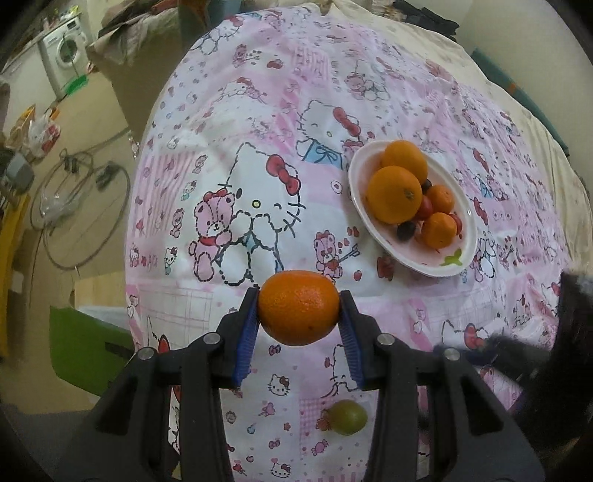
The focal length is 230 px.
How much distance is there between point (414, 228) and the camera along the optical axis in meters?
0.23

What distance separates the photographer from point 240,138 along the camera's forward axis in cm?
21.7

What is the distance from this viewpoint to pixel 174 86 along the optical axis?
226mm

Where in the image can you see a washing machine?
[67,67]

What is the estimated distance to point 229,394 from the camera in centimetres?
13.3

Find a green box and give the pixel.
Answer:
(85, 345)

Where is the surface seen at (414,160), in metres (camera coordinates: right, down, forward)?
(0.138, -0.092, 0.235)

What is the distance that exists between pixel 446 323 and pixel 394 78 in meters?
0.51

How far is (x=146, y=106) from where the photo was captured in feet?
1.78

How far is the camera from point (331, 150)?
0.874 ft

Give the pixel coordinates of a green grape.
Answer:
(347, 416)

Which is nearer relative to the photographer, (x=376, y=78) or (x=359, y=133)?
(x=359, y=133)

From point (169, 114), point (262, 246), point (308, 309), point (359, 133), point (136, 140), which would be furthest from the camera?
point (136, 140)

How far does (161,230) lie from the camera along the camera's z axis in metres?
0.20

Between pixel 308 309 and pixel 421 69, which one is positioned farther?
pixel 421 69

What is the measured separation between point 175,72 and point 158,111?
0.07m

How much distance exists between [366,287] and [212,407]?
7.25 inches

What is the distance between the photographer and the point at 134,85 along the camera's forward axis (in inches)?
17.70

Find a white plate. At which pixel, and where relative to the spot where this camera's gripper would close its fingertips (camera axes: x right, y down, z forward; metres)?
(460, 256), offset (0.198, -0.012, 0.097)

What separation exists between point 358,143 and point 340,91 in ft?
0.44

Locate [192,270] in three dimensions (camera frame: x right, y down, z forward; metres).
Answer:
(-0.084, 0.026, 0.168)
